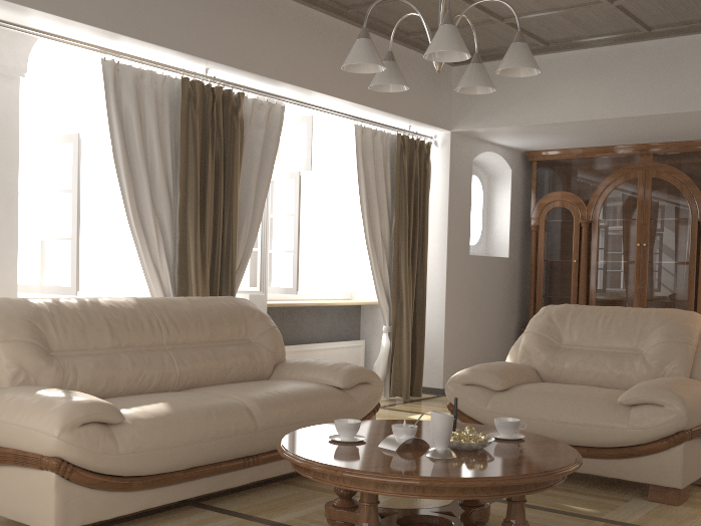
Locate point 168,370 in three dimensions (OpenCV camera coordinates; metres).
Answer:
(-0.87, 0.52, 4.23)

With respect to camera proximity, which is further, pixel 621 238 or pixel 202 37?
pixel 621 238

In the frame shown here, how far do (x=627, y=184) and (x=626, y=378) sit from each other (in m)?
3.94

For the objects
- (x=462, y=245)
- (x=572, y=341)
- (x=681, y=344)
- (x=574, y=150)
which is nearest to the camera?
(x=681, y=344)

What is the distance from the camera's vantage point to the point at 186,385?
14.3 ft

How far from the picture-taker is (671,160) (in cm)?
810

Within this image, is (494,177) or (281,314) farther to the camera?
(494,177)

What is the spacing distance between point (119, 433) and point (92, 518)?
33 centimetres

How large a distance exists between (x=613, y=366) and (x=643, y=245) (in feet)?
12.1

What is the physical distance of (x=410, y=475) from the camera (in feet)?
9.44

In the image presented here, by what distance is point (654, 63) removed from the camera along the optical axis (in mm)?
6780

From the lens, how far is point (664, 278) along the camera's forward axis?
8092 millimetres

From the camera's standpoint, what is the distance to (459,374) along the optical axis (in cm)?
482

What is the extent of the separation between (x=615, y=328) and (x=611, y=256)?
11.8ft

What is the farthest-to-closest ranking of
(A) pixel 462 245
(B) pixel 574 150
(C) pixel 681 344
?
1. (B) pixel 574 150
2. (A) pixel 462 245
3. (C) pixel 681 344

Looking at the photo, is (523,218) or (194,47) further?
(523,218)

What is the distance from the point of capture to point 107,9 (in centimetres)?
479

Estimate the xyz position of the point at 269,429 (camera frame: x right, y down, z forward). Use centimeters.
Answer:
(-37, 76, 402)

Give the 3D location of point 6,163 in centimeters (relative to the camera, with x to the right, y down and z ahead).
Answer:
(-189, -55, 490)

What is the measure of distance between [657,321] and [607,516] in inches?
53.4

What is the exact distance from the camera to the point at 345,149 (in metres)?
8.32

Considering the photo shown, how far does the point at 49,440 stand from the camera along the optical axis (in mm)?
3142

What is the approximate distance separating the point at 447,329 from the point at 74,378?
4505 millimetres
